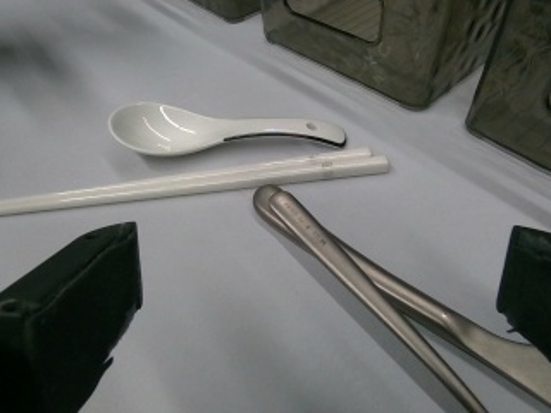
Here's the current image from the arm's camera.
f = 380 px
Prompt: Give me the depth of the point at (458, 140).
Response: approximately 0.206 metres

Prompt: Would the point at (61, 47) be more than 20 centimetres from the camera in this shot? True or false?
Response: true

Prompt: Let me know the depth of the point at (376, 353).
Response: approximately 0.140 metres

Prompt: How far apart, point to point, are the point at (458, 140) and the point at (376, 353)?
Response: approximately 0.130 metres

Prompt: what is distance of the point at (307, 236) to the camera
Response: approximately 0.171 metres

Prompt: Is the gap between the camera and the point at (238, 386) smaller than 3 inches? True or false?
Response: false

